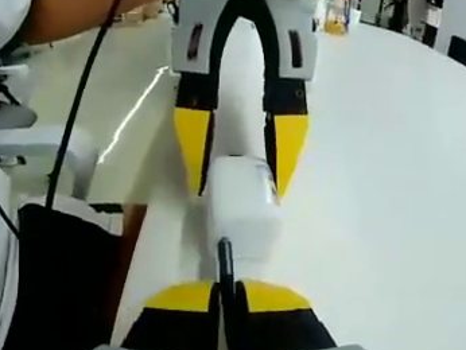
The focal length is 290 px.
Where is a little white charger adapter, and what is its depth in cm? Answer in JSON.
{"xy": [243, 207], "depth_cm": 14.3}
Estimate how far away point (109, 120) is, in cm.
179.7
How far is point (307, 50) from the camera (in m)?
0.165
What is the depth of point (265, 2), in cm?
16.5
